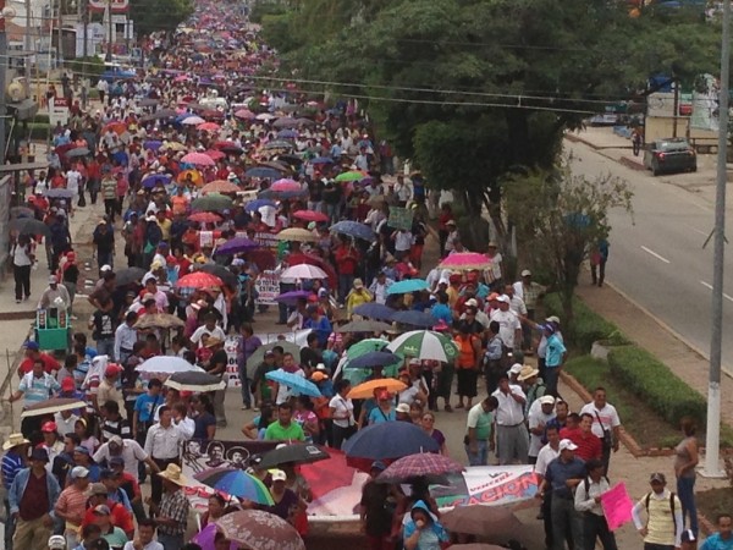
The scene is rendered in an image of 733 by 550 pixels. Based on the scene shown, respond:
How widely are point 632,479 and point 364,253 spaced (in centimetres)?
1242

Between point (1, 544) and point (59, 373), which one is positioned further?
point (59, 373)

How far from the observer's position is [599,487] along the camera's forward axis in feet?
52.9

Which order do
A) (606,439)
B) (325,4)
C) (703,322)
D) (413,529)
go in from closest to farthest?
(413,529), (606,439), (703,322), (325,4)

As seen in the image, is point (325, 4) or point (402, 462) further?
point (325, 4)

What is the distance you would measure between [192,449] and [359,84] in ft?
71.5

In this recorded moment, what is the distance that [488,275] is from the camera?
1101 inches

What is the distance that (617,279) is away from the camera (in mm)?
35844

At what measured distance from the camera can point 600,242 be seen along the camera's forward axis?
29672 millimetres

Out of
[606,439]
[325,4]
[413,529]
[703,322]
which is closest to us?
[413,529]

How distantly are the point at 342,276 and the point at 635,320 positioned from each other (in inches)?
198

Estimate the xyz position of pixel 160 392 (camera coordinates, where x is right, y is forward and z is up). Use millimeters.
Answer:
(-2149, 18953, -1231)

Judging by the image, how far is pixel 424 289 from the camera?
84.5ft

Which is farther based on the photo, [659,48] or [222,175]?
[222,175]

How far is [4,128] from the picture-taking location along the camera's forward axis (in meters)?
37.7

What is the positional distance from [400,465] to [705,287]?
20.4 metres

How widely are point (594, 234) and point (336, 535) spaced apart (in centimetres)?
1247

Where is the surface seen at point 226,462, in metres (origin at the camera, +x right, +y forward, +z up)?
(-1.31, 16.95, -1.75)

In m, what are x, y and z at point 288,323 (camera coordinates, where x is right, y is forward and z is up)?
(-1.13, 26.44, -0.70)

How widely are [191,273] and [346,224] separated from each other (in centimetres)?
492

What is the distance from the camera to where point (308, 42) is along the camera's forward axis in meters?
57.6

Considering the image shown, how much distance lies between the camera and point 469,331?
75.8 ft

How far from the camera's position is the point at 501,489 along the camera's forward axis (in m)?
16.9
